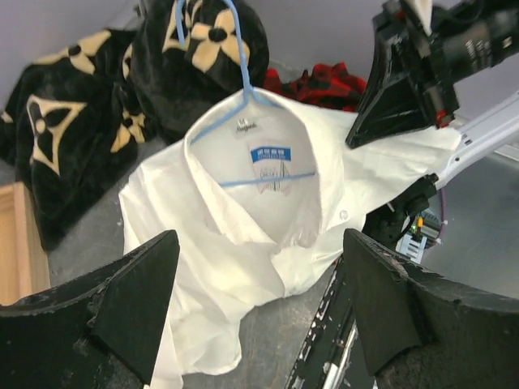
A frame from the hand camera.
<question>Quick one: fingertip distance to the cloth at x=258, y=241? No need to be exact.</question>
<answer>roughly 24 cm</answer>
